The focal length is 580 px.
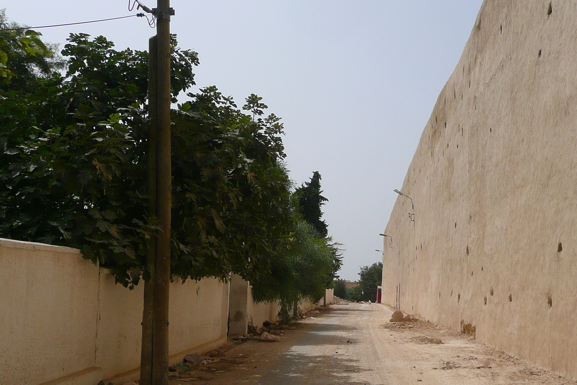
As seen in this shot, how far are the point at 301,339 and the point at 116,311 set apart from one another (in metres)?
9.33

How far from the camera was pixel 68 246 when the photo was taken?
729cm

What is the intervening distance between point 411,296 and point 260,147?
2253 centimetres

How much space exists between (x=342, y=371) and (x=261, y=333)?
27.4 feet

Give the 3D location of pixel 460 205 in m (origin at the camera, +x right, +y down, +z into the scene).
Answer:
(5.26, 0.41, 17.33)

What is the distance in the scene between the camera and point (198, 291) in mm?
12291

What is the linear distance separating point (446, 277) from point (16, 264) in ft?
51.4

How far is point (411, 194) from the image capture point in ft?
108

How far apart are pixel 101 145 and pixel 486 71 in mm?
10803

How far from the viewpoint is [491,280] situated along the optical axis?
13.0 m

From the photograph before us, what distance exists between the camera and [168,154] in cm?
833

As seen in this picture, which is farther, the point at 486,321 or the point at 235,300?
the point at 235,300

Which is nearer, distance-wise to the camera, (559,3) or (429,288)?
(559,3)

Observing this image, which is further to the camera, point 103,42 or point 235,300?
point 235,300

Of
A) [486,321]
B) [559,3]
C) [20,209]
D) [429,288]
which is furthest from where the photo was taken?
[429,288]

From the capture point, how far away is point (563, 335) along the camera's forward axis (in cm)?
824

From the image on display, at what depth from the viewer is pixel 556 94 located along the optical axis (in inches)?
363

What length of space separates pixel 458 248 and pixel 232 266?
892cm

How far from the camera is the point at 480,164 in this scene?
49.2 feet

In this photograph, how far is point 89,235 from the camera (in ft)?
24.6

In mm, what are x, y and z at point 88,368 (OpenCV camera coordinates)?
(-2507, 2226, 7454)

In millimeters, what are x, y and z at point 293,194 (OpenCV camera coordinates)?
(193, 87, 21137)

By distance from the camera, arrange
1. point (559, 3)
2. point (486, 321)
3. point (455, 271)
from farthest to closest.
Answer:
point (455, 271), point (486, 321), point (559, 3)
